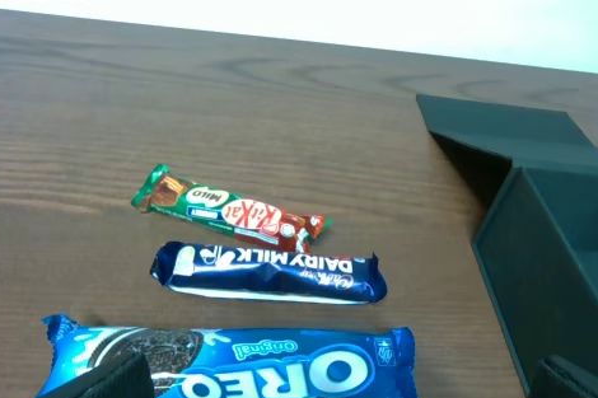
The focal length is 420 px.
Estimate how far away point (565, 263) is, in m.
0.22
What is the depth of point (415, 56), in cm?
58.0
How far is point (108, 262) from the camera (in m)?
0.27
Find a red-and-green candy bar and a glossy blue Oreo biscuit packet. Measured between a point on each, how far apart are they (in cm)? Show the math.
Red-and-green candy bar: at (246, 218), depth ≈ 28.2 cm
Glossy blue Oreo biscuit packet: at (242, 379), depth ≈ 18.7 cm
Offset in the image plane ≈ 7.8 cm
Depth offset = 28.2 − 18.7 = 9.5 cm
Straight-line distance = √(offset in the image plane² + depth offset²) = √(7.8² + 9.5²) = 12.3 cm
